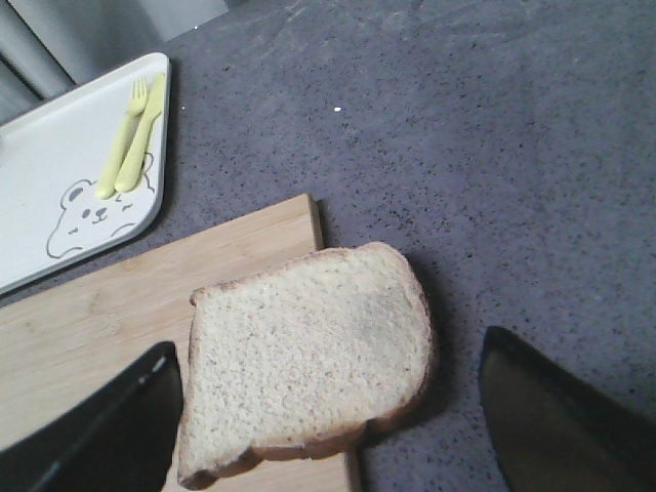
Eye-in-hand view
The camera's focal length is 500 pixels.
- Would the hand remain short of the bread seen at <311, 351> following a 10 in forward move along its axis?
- no
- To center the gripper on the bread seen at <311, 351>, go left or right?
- left
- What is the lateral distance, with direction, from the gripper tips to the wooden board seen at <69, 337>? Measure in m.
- 0.184 m to the left
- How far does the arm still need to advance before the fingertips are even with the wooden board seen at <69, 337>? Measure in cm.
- 21.0 cm
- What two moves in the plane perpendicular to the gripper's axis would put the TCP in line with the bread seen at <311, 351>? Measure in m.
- 0.011 m to the left, then 0.076 m down
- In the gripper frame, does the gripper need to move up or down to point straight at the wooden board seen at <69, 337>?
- down
